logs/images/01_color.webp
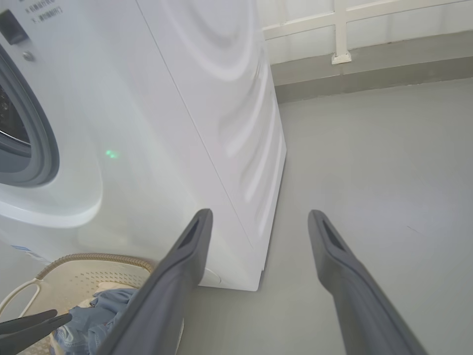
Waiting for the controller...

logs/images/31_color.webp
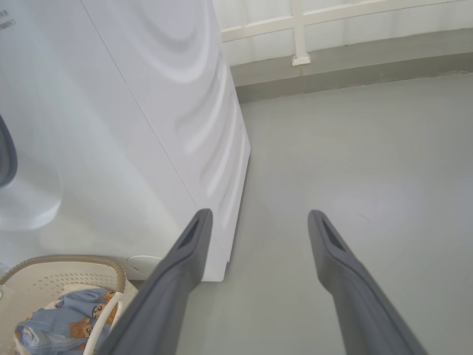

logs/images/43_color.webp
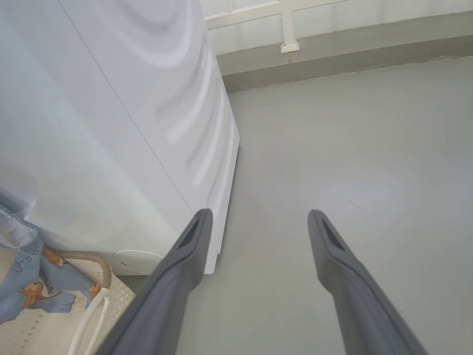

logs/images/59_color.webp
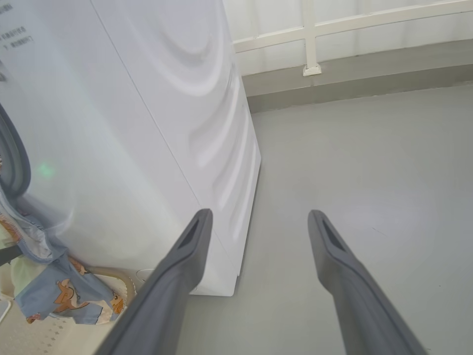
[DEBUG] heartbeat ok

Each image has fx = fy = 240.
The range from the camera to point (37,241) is 37.8 centimetres.
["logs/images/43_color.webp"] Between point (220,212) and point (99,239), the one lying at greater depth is point (220,212).
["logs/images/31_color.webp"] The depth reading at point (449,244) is 41.3 centimetres.
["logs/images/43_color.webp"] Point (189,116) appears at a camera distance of 42.5 centimetres.
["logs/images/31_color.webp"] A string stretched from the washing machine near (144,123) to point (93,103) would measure 6.7 centimetres.
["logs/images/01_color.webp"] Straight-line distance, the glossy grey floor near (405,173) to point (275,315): 44.5 centimetres.
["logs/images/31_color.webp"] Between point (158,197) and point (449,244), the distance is 51.4 centimetres.
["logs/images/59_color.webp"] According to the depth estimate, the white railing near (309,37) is 94.7 centimetres from the camera.
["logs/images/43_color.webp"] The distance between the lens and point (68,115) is 22.0 centimetres.
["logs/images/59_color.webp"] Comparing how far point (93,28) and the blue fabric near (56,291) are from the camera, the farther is the blue fabric near (56,291).
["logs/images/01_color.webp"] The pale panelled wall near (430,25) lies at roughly 88.6 centimetres from the camera.
